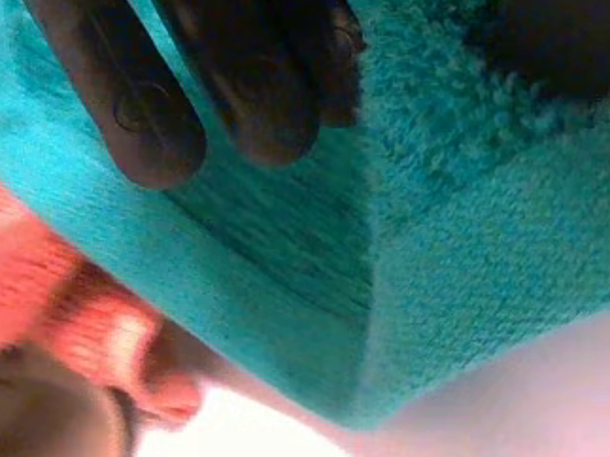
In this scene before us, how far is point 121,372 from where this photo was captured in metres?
0.16

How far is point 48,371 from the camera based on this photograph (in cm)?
20.1

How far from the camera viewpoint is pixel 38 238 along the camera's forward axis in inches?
6.29

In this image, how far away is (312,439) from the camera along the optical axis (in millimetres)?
158

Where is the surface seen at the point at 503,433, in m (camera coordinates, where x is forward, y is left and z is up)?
(0.142, -0.038, -0.039)

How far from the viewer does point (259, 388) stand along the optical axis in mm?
169

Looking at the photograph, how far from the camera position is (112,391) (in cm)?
17.9

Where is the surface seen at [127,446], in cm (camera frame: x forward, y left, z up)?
(18.1, 4.1, -5.1)

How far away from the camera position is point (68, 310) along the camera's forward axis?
16.4 cm

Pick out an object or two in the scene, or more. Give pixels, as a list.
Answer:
- towel (501,218)

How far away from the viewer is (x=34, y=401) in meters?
0.21
